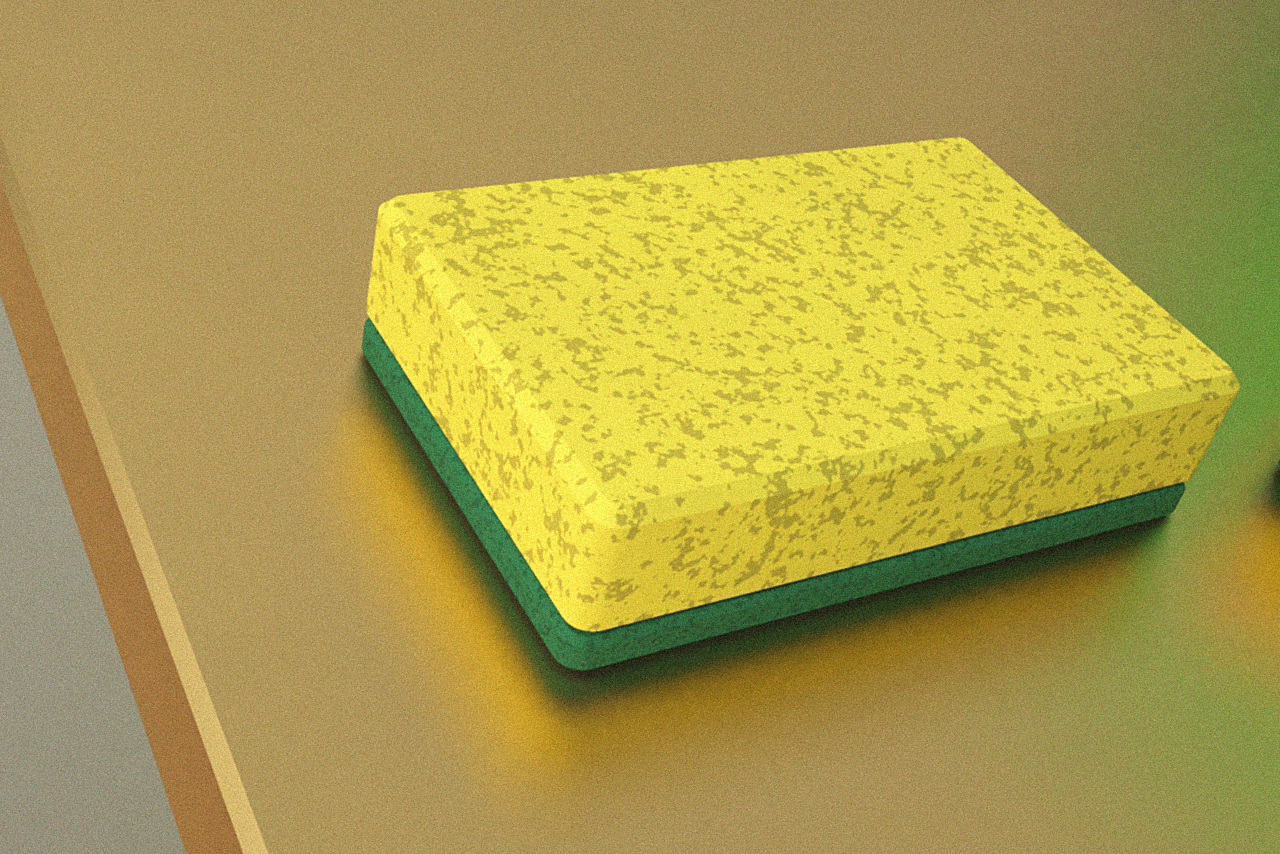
(1) Distance of the sponge at [774, 384] relative to the spot at pixel [1139, 437]? Round it.
Solution: About 2 in
(2) The spot at pixel [858, 549] nearer to the lens than the spot at pixel [848, 134]?
Solution: Yes
(3) quick q: the spot at pixel [492, 241] farther from cam than the spot at pixel [572, 481]?
Solution: Yes
(4) How far away from the viewer does the sponge at [774, 384] sit? Round it.
Solution: About 9 in
(5) For this image, determine the depth of the spot at pixel [834, 352]. Round it.
Solution: About 9 in
(6) Tell me how far into the scene the spot at pixel [737, 580] sits, measured from the camera. Round it.
Solution: About 8 in
(7) Depth reading at the spot at pixel [1139, 437]? Round it.
Solution: About 10 in
(8) How far apart, point to point, are the spot at pixel [737, 580] and the spot at pixel [848, 134]? Round it.
Solution: About 6 in
